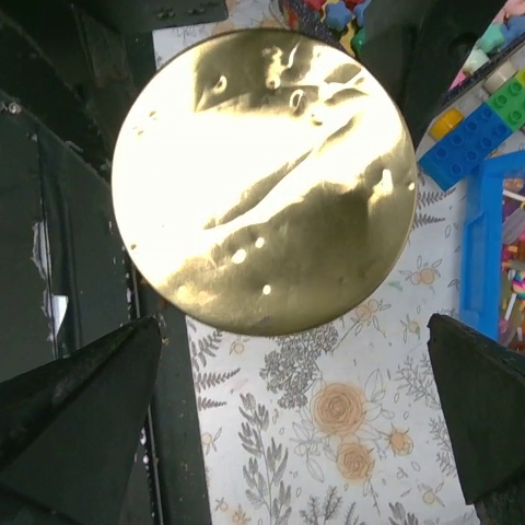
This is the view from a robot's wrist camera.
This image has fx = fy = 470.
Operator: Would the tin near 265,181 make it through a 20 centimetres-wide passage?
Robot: yes
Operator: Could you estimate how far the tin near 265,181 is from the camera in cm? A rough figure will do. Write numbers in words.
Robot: thirteen centimetres
